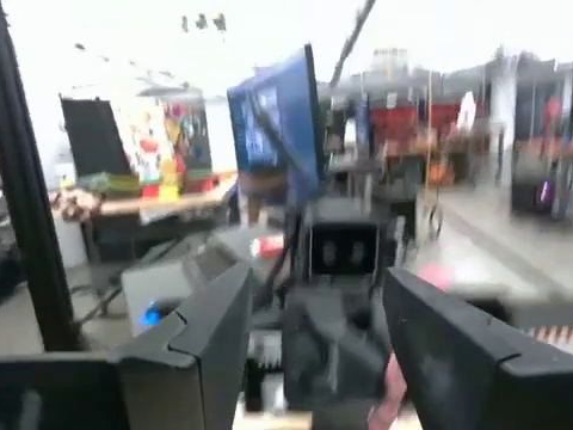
distance from camera to point (567, 330): 2.23 m
camera-nearest of point (219, 293) and point (305, 343): Point (219, 293)
point (528, 311) depth estimate: 2.45 m
sensor-to-point (199, 329) distance: 0.07 m
point (481, 18) depth (from camera): 4.18 m
